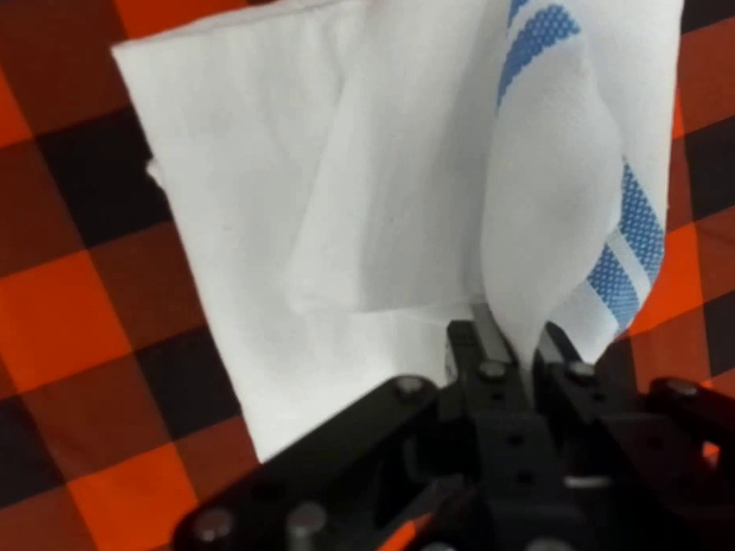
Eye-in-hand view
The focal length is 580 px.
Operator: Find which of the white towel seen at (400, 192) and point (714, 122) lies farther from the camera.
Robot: The more distant is point (714, 122).
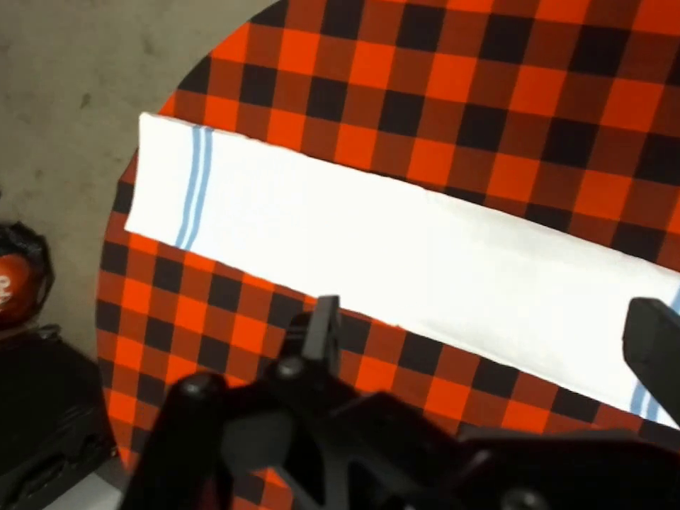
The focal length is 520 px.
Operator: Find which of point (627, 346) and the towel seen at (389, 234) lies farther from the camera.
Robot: The more distant is the towel seen at (389, 234).
